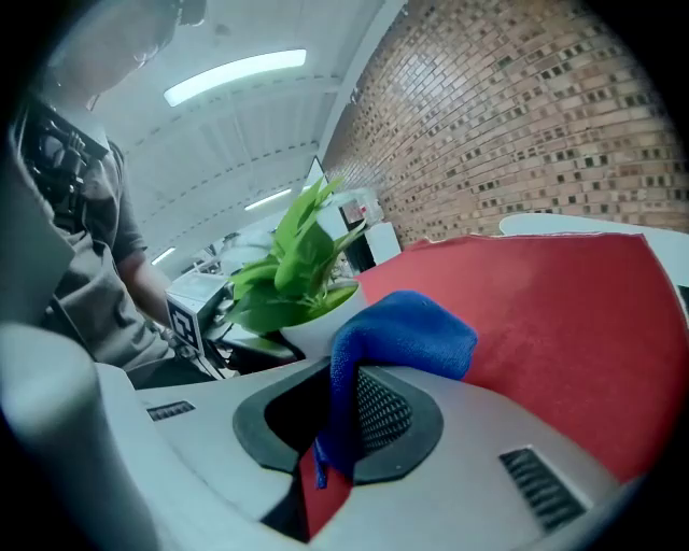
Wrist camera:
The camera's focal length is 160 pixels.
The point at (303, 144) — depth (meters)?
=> The camera is 3.091 meters from the point at (303, 144).
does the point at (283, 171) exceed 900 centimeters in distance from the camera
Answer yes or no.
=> No
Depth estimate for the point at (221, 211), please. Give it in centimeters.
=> I'd say 414.8 centimeters.
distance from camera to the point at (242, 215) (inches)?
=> Close to 193.6 inches.
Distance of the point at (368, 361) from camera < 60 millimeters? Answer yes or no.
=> No
